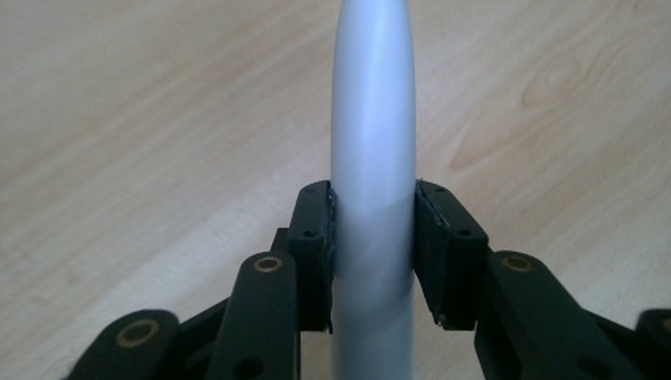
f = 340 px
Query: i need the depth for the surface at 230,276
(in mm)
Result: 171
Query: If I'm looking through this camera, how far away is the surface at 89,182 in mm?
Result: 178
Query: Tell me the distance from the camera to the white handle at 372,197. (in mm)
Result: 91
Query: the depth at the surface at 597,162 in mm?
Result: 191
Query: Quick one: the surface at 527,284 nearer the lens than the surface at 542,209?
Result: Yes.
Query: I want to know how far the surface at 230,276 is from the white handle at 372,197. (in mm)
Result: 110
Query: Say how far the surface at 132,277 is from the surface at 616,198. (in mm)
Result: 259
